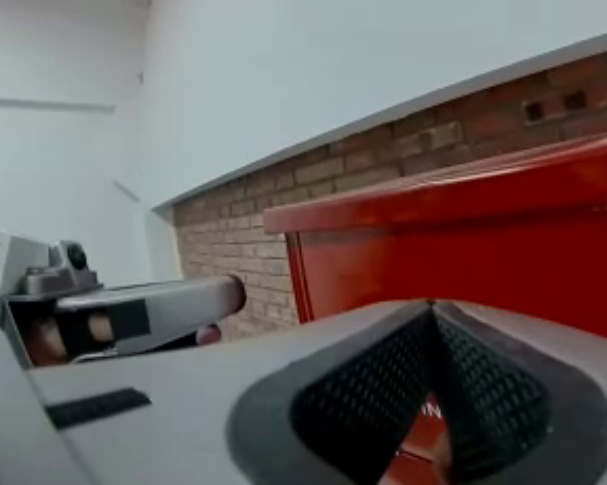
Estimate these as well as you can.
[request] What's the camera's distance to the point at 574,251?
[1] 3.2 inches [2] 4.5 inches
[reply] [2]
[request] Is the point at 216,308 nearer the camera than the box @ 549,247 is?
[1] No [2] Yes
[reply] [1]
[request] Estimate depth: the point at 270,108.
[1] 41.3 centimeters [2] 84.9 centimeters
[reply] [2]
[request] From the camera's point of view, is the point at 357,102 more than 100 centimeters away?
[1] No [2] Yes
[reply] [1]
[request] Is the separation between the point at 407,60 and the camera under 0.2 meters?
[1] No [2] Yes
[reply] [1]
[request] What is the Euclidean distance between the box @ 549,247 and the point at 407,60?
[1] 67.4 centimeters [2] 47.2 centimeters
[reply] [2]
